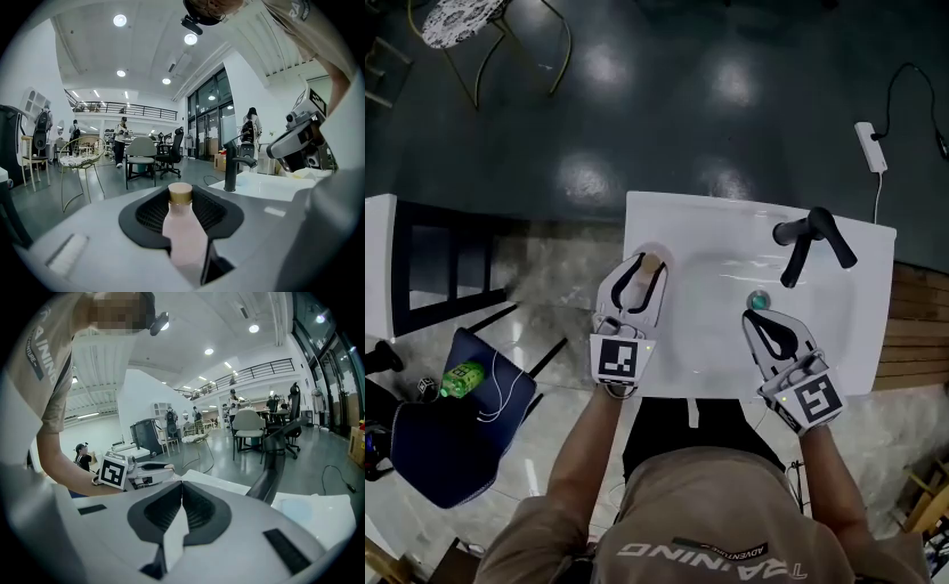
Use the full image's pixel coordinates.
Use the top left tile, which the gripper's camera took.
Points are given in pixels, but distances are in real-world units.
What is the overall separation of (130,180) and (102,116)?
490.3 cm

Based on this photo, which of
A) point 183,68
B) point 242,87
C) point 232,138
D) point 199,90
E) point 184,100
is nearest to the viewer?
point 242,87

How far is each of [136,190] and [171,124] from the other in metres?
5.534

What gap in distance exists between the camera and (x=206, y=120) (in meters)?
4.425

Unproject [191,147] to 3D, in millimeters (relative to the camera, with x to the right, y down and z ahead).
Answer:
(606, 133, 5266)

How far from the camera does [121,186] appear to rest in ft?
3.788

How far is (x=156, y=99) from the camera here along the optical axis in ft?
19.617

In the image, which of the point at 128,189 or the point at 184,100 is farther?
the point at 184,100

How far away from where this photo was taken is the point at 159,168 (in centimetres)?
249.3

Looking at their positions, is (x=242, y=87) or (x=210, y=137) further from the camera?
(x=210, y=137)

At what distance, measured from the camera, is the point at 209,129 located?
429.6 cm

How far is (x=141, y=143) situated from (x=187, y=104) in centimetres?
564.1

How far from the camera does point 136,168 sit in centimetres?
208.8

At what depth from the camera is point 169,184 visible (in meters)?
1.448

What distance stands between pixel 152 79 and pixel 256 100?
618.4 centimetres

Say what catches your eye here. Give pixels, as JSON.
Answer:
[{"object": "bottle", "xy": [183, 228]}]

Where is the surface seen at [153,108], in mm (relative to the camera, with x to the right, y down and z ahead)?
(-2007, -2655, 5802)

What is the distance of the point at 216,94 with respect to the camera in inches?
150.19
